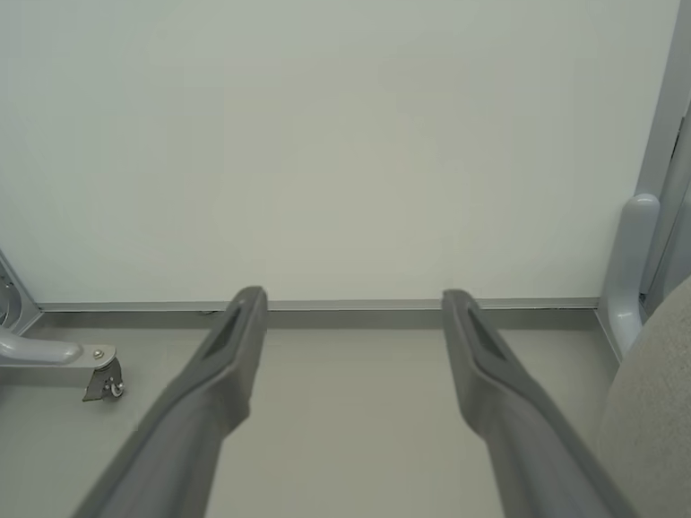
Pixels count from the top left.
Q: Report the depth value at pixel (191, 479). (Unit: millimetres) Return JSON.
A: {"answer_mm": 66}
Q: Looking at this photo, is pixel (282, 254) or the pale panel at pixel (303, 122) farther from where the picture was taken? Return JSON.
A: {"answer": "pixel (282, 254)"}
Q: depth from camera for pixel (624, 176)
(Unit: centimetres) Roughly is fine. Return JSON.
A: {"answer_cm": 53}
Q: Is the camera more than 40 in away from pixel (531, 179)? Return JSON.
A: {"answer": false}
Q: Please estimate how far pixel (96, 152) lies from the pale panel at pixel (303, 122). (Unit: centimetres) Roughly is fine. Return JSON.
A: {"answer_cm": 30}
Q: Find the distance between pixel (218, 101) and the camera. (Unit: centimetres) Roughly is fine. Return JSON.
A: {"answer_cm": 56}
